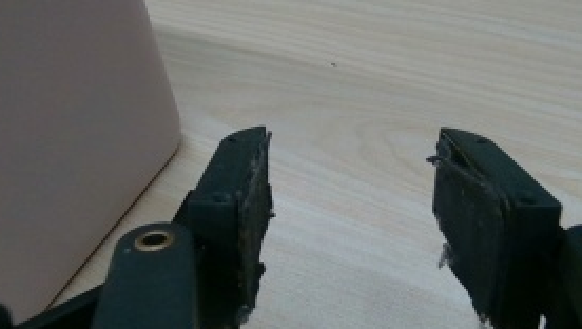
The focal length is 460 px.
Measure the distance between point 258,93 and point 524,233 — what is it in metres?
0.183

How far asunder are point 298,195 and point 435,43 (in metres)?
0.131

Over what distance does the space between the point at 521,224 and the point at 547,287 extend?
1.2cm

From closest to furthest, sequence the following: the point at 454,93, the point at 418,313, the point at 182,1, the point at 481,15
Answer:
the point at 418,313, the point at 454,93, the point at 481,15, the point at 182,1

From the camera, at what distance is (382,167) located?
0.202 metres

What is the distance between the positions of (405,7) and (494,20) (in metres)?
0.055

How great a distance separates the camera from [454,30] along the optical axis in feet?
0.868

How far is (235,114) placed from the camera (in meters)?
0.230

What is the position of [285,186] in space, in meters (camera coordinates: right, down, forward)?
(-0.002, 0.009, 0.199)

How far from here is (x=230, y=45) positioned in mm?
269

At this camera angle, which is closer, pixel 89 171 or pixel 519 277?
pixel 519 277

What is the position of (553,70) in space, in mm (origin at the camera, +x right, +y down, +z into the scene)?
(141, -50, 236)

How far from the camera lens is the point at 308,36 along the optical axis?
0.883ft

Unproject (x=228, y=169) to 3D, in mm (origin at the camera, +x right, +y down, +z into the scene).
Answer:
(-11, 1, 84)

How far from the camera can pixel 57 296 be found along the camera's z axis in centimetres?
17.5

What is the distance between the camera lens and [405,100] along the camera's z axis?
9.02 inches

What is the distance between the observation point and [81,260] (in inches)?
7.00

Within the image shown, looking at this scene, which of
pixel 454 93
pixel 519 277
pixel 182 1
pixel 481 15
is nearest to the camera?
pixel 519 277

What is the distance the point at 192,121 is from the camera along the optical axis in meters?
0.230

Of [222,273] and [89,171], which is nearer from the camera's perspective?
[222,273]

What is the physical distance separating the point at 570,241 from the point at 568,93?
0.632 feet

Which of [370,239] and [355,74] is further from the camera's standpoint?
[355,74]

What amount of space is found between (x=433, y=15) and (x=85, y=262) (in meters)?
0.232
